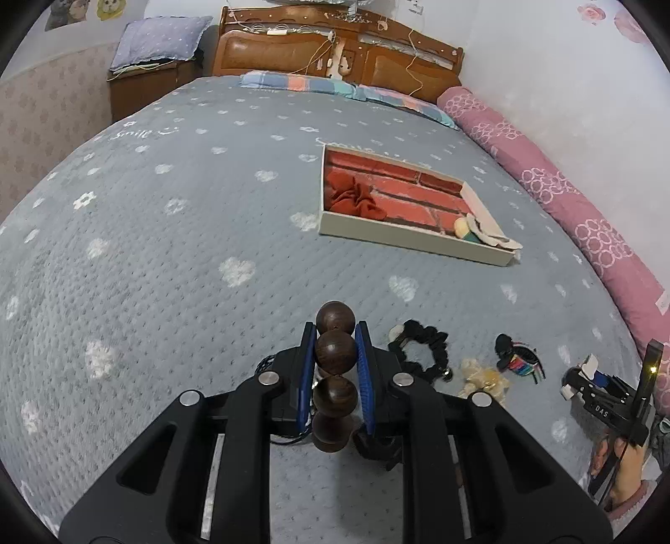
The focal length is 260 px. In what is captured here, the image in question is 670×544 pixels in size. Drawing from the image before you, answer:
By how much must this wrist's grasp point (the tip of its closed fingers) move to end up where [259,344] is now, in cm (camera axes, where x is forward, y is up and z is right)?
(8.2, -3.3, -6.5)

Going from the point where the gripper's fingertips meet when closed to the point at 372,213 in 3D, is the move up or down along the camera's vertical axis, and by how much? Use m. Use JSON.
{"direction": "up", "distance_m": 0.104}

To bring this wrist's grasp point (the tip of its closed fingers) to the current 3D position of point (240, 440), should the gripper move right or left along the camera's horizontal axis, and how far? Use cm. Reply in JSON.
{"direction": "left", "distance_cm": 2.2}

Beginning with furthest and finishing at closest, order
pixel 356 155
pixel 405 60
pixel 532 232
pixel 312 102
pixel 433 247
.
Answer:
pixel 405 60 > pixel 312 102 > pixel 532 232 > pixel 356 155 > pixel 433 247

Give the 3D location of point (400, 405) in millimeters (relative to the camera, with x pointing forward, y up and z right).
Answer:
(67, -41, 19)

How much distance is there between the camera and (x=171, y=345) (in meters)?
0.186

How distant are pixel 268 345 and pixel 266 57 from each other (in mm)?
1776

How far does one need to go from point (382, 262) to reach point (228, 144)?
1.379 feet

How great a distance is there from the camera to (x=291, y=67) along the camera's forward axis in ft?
4.199

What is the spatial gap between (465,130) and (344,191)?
1.382m

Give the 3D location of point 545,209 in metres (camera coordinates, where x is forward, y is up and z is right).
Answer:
(0.724, 0.220, 0.800)

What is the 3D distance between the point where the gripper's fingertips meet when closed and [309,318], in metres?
0.116

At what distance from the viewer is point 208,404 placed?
6.3 cm

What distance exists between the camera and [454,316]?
0.283 meters

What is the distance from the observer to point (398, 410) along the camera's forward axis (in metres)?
0.065

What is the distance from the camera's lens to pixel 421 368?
0.693 ft

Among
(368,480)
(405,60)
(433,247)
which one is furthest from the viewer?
(405,60)

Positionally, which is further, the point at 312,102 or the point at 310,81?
the point at 310,81

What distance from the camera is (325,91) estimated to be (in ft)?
3.708

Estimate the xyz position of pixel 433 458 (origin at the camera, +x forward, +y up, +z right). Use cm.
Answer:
(4.2, -4.2, 2.2)

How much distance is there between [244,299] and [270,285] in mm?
32

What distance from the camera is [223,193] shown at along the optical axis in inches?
13.79

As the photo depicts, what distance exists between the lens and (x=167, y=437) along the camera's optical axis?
4.6 centimetres

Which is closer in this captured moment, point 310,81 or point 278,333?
point 278,333

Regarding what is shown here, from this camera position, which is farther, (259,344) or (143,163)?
(143,163)

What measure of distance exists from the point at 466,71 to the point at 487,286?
78.57 inches

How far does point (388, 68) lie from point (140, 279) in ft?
6.142
